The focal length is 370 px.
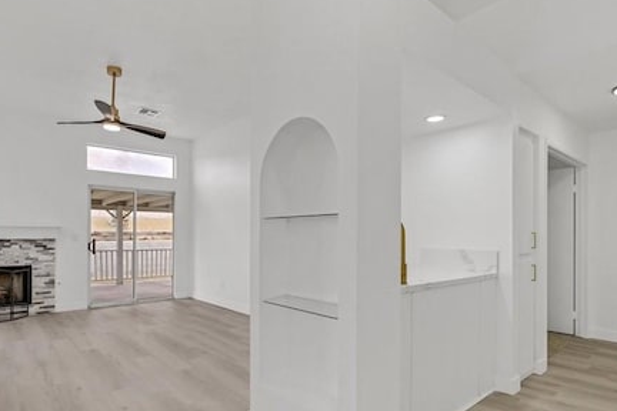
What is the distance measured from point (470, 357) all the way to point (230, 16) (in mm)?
3327

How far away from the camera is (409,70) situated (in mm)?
2388

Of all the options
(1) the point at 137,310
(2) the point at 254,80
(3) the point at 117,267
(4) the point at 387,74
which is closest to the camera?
(4) the point at 387,74

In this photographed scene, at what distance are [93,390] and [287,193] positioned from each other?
2.19m

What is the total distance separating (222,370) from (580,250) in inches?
185

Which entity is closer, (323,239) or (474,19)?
(323,239)

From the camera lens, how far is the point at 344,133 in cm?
173

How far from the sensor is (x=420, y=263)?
3.54 m

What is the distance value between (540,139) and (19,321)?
6.75 metres

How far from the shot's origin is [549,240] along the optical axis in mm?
5174

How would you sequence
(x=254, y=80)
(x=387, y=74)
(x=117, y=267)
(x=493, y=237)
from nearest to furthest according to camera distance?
(x=387, y=74), (x=254, y=80), (x=493, y=237), (x=117, y=267)

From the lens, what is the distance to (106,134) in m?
6.29

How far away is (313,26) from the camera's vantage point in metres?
1.94

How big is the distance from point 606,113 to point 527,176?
1.70 m

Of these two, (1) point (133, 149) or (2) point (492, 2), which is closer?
(2) point (492, 2)

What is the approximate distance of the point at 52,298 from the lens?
5.57m

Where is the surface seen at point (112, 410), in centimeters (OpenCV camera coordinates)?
(-135, 141, 237)

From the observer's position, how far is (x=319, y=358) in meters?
2.00

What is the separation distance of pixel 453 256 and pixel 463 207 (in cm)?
43

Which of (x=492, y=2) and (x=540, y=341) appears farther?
(x=540, y=341)

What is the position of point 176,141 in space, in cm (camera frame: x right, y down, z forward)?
(-252, -118, 707)

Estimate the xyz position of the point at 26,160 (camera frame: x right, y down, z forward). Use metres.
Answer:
(-4.30, -0.67, 5.54)

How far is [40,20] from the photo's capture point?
3.22 meters
